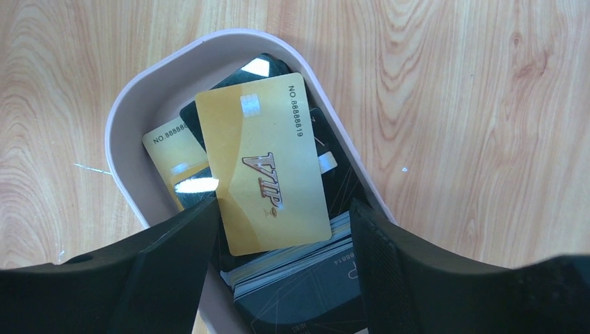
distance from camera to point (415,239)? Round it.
4 in.
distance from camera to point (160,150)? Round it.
6 in.
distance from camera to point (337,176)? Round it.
6 in.
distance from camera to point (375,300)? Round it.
4 in.
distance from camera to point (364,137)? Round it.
7 in.
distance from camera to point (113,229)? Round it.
7 in.
